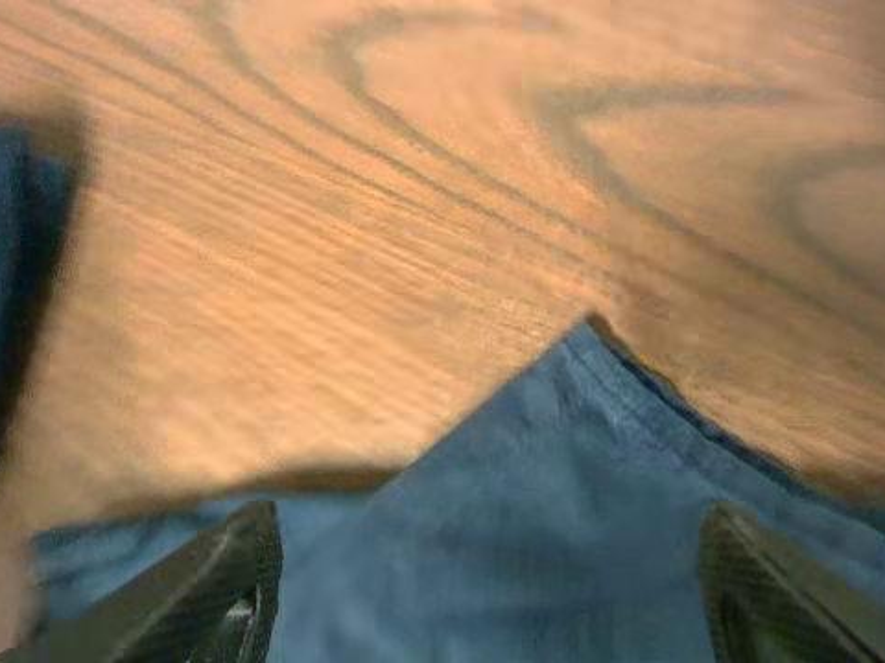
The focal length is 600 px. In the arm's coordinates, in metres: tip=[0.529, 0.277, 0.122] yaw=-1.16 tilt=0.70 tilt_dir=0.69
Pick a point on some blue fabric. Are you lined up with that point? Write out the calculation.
Blue fabric: at (515, 558)
Spot straight below the gripper: (569, 506)
Error right in the picture ~ -0.020 m
Error up in the picture ~ -0.019 m
Picture right, in the arm's axes = (cos(yaw), sin(yaw)) = (cos(-1.16), sin(-1.16)) = (0.399, -0.917)
Picture up, in the arm's axes = (-sin(yaw), cos(yaw)) = (0.917, 0.399)
Move = error right * picture right + error up * picture up = -0.020 * (0.399, -0.917) + (-0.019) * (0.917, 0.399) = (-0.025, 0.011) m
Goal = tip + move = (0.529, 0.277) + (-0.025, 0.011) = (0.504, 0.288) m
Distance to move = sqrt((-0.025)**2 + 0.011**2) = 0.027 m
Lined up (within 0.02 m)? 0.027 >= 0.02, so no
